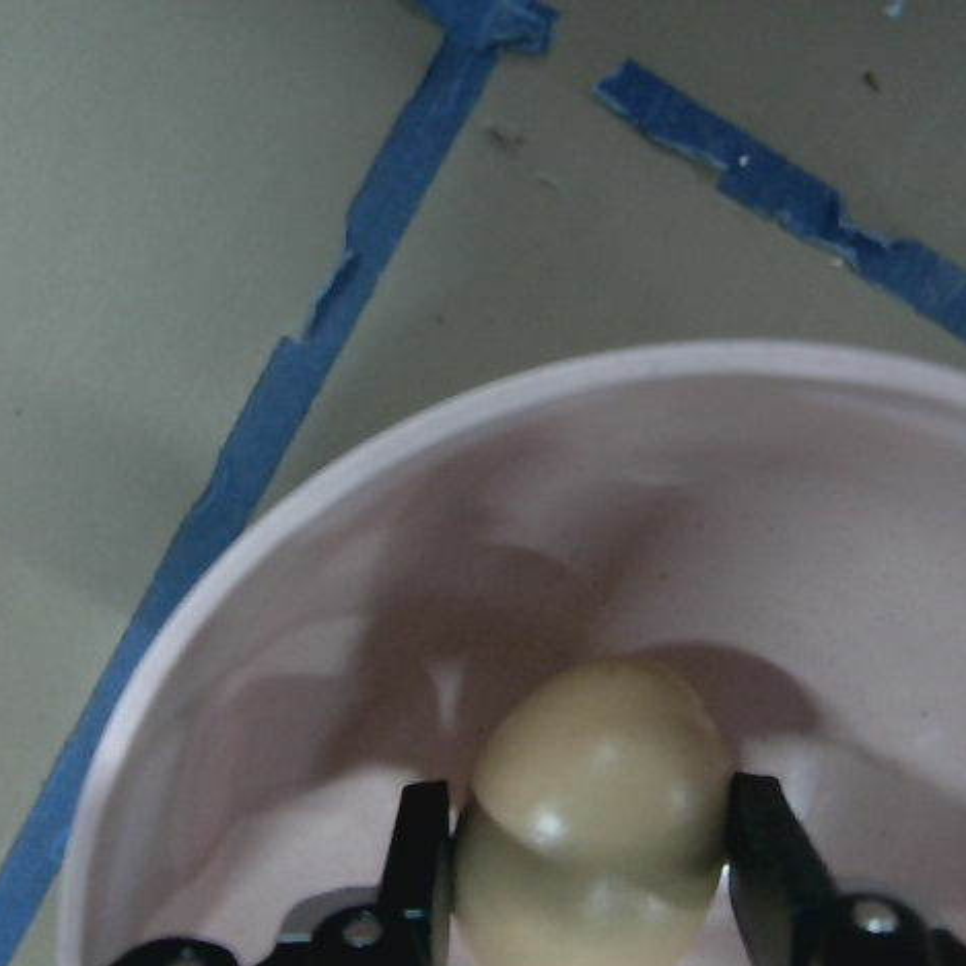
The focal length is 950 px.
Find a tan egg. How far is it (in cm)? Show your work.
Pixel: (600, 822)
Edges: (461, 812), (721, 843)
Apparent size = sqrt((721 - 461)^2 + (843 - 812)^2) = 262 px
True size: about 4.0 cm
Depth = focal length * true size / apparent size = 950 * 4.0 / 262 = 14.5 cm
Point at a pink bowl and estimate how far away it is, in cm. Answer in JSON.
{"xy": [880, 534], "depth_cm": 14.7}
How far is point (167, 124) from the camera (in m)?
0.159
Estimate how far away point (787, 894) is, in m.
0.121
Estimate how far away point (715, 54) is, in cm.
15.5
